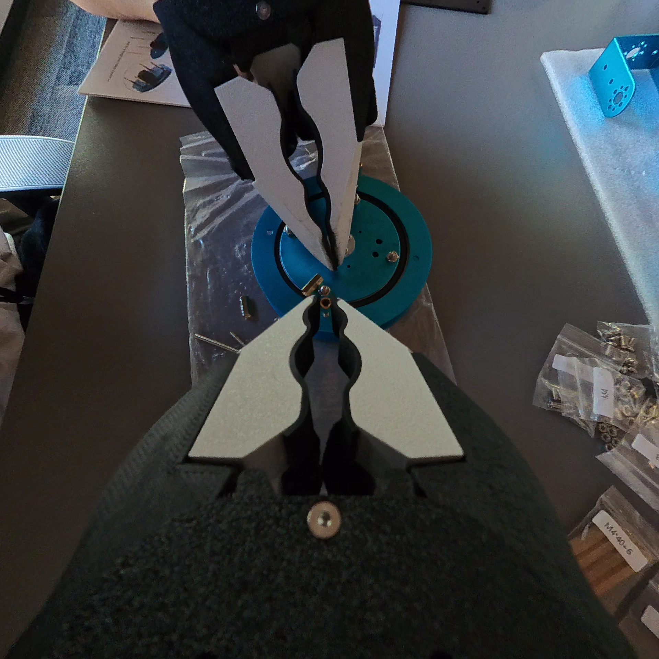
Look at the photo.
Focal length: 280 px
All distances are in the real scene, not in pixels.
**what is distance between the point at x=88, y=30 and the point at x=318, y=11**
222.8 centimetres

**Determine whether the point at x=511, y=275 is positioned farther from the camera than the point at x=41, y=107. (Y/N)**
N

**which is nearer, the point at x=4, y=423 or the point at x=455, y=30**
The point at x=4, y=423

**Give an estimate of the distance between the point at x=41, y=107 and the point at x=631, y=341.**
209.9 centimetres

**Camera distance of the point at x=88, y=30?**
139.3 centimetres

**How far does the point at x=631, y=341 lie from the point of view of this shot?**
18.6 centimetres

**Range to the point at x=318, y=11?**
12.0 centimetres

